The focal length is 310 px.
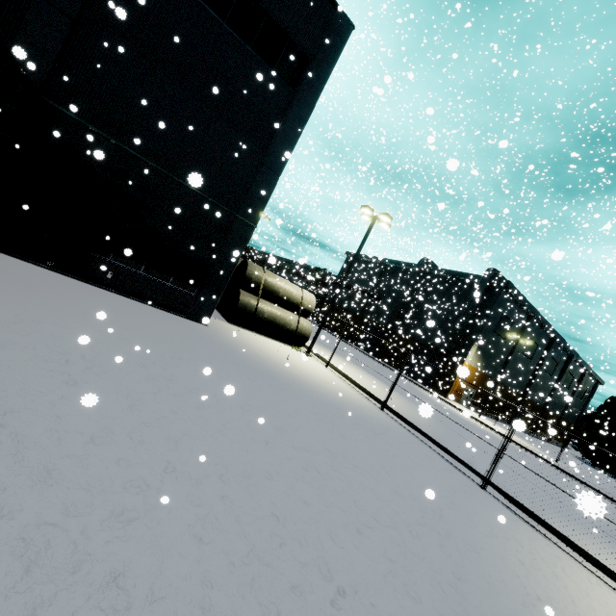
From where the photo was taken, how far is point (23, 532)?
109 inches

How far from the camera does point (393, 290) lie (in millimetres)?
50125

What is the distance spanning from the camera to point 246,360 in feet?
38.7

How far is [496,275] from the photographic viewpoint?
124 ft

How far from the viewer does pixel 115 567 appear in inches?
112

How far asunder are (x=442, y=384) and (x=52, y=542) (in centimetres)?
4084

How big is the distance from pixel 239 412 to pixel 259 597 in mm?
4155

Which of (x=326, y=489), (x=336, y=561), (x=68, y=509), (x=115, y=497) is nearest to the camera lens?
(x=68, y=509)

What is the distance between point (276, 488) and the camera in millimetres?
5137

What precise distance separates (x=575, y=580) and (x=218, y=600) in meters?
8.95

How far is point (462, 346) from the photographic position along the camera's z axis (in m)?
38.1

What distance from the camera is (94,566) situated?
2.79 m

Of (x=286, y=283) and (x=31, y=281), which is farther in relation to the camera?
(x=286, y=283)

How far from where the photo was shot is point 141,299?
1270 centimetres

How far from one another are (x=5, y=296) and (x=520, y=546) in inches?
539

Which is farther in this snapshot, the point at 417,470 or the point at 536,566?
the point at 417,470

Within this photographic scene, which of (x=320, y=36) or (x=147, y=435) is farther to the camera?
(x=320, y=36)

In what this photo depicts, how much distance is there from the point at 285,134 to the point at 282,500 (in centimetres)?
1384

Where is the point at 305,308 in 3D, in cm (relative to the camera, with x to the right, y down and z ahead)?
(-16, 3, 2077)

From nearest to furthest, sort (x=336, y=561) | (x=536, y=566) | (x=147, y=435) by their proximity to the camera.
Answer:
(x=336, y=561)
(x=147, y=435)
(x=536, y=566)

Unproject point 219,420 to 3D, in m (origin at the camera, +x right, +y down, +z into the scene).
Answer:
(-1.84, 2.34, 6.43)

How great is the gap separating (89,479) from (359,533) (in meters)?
4.06

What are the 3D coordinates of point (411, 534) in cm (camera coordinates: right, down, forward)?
(193, 423, 575)
